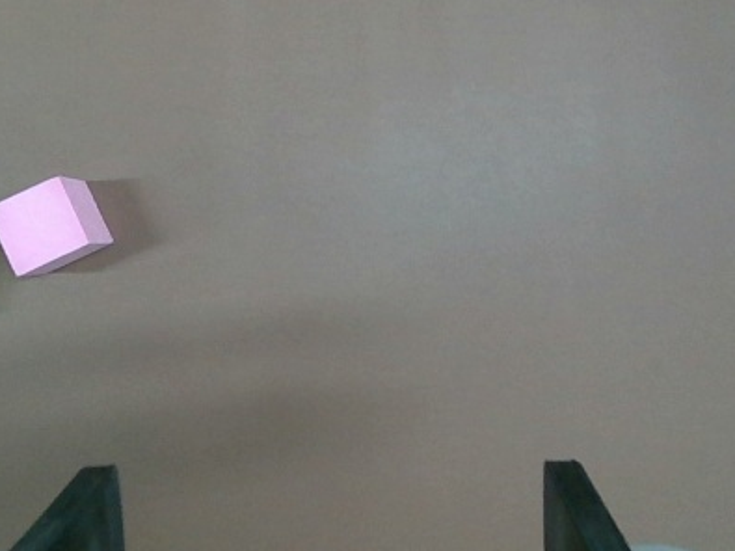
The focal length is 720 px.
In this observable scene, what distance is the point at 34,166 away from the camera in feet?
2.03

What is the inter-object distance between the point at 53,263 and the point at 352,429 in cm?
28.3

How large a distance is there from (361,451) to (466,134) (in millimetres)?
288

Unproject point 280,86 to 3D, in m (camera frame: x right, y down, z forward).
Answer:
(-0.076, -0.165, 0.617)

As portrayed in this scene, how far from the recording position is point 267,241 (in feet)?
2.05

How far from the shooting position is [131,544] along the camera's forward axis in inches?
25.12

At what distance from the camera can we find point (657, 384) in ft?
2.07

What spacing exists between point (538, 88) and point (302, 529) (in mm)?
433

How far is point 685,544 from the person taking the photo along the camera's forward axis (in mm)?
639

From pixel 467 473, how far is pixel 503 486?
0.03 metres

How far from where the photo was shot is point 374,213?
62.3 cm

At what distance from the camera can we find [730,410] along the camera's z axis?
0.63 meters

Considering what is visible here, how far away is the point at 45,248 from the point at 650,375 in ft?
1.69

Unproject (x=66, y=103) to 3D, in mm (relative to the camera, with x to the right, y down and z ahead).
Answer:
(-262, -150, 617)

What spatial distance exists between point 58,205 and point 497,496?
0.44m

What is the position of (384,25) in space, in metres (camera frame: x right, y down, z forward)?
(0.015, -0.219, 0.614)

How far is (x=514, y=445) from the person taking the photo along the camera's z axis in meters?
0.63

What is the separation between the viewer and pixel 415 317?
62.9cm
